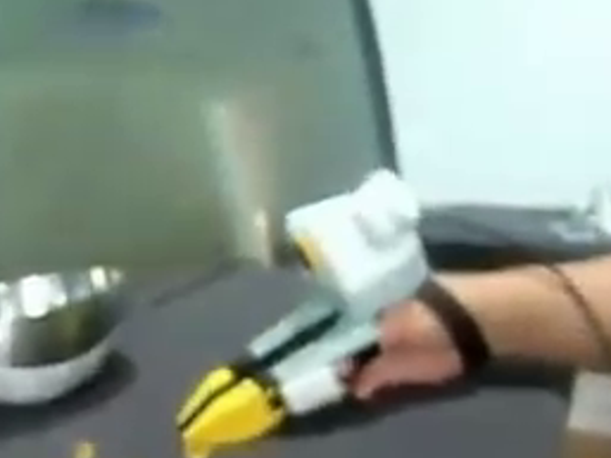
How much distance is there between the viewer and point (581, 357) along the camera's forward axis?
0.31 m

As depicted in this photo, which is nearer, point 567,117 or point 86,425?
point 86,425

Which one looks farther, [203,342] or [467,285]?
[203,342]

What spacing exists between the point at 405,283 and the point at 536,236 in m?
0.72

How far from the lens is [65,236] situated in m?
0.75

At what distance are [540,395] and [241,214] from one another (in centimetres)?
83.4

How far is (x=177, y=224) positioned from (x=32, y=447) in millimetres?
671

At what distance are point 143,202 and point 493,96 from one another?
1.12 m

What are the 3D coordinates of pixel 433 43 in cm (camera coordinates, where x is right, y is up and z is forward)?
(43.2, 60.2, 151.6)

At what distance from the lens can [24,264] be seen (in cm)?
68.7

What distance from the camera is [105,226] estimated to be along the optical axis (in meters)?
0.81

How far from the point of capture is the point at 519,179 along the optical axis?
1467 mm

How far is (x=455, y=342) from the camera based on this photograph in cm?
32.3

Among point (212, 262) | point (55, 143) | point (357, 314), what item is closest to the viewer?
point (357, 314)

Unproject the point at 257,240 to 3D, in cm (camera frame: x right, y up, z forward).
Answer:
(-10.5, -2.7, 112.0)

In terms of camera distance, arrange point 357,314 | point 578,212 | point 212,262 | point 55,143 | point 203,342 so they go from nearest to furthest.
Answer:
point 357,314 < point 203,342 < point 55,143 < point 212,262 < point 578,212

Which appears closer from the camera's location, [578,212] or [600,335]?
[600,335]

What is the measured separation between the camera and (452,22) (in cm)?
146.9

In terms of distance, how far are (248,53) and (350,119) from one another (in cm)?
43.0

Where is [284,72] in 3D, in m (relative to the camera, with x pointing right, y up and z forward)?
(-0.037, 0.394, 1.226)

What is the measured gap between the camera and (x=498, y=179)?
150.5 centimetres

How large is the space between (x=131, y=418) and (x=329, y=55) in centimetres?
126.1

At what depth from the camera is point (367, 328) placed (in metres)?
0.30
